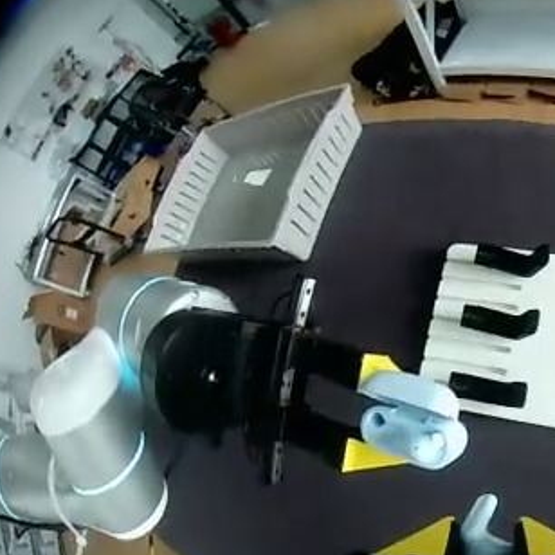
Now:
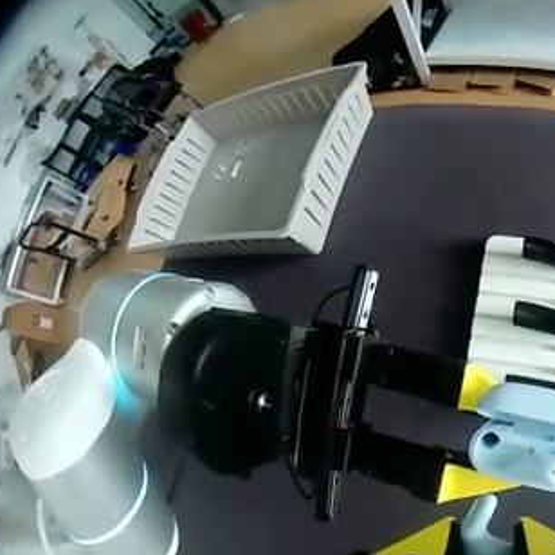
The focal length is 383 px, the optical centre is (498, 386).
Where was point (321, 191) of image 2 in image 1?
[307, 205]
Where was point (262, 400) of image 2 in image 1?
[211, 377]
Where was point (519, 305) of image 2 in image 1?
[467, 308]
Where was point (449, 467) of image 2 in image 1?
[351, 441]
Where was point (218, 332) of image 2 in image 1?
[183, 324]
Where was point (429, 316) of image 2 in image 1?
[395, 318]
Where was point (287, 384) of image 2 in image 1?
[240, 369]
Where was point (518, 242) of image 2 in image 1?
[472, 249]
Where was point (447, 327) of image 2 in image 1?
[410, 328]
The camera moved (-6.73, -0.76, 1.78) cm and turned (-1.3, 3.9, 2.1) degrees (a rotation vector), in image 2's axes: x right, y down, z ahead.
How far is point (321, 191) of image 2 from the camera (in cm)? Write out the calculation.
In image 1: (307, 205)
Lens distortion: too large to triangulate
Estimated depth ≈ 32.3 cm
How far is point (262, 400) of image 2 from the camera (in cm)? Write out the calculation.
In image 1: (211, 377)
Lens distortion: too large to triangulate
Estimated depth ≈ 13.4 cm
